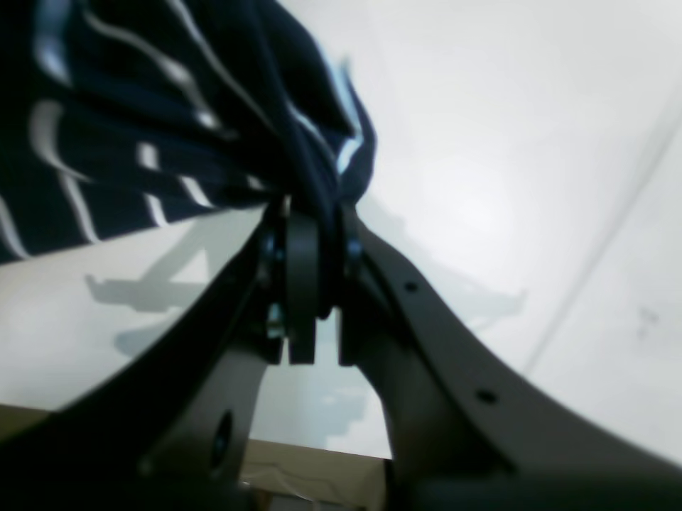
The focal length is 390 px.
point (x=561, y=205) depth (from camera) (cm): 14.8
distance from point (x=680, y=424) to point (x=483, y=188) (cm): 18.7
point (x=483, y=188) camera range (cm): 14.4
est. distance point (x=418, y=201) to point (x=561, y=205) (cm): 5.3
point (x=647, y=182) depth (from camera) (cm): 14.4
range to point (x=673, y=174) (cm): 14.3
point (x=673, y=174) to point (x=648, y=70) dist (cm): 4.0
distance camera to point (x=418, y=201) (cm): 14.5
